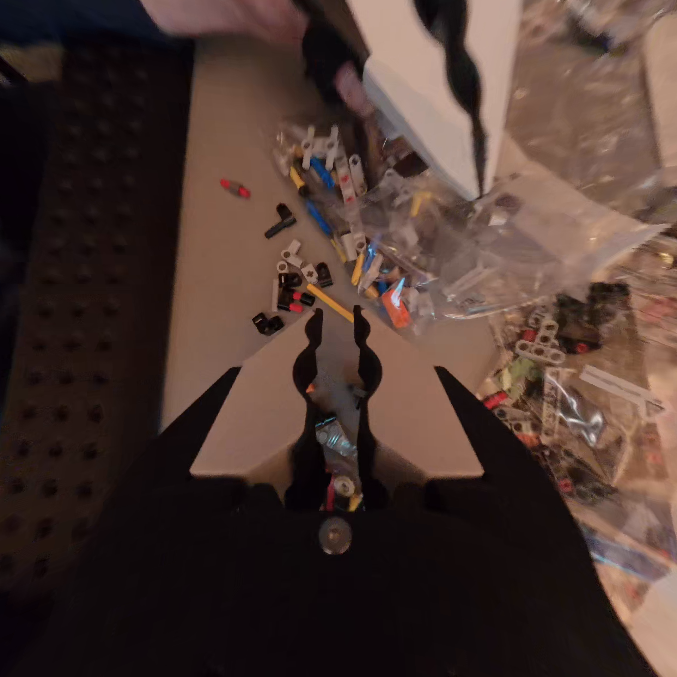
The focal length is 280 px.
What's the camera's distance to the small opened bag at [421, 238] (centimetres)?
18.1 centimeters

Estimate the true distance between the surface at [575, 169] and the bare grey table at [219, 256]. Measure in centimetres.
24.6 centimeters

Tell me how far into the scene the surface at [153, 107] sits, measured from the camera. Measure in centimetres.
20.6 centimeters

Measure the surface at [99, 371] to the small opened bag at [421, 238], straight line. Measure in centimetres.
21.9 centimeters

Is the bare grey table at [219, 256] or the surface at [434, 108] the nearer one?
The surface at [434, 108]

Estimate the real-world distance between the surface at [469, 86] and the surface at [153, 107]. Measure in centimetres.
22.0 centimeters

Camera-to-surface at [99, 371] range (centimetres)?
17.8 centimeters

